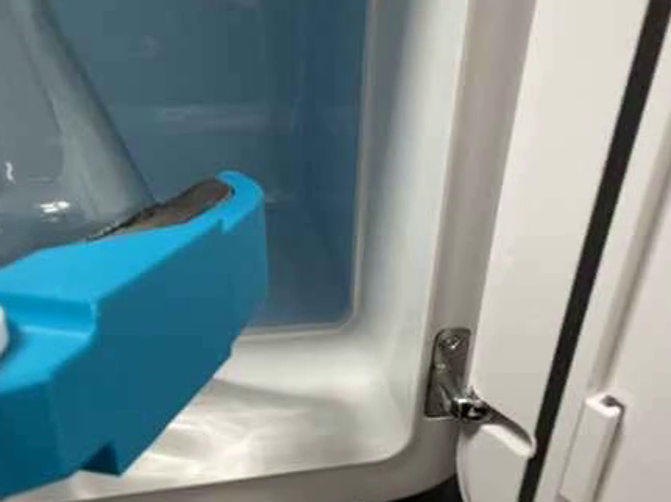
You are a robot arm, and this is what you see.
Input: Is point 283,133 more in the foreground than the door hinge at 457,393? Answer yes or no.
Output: no
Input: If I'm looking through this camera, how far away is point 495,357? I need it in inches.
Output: 7.7 inches, roughly.
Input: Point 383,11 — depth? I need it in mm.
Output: Roughly 228 millimeters.
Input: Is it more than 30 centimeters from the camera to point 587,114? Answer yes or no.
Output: no
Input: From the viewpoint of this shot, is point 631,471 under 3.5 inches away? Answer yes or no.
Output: no
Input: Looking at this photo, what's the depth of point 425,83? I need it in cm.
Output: Somewhere near 19.8 centimeters.
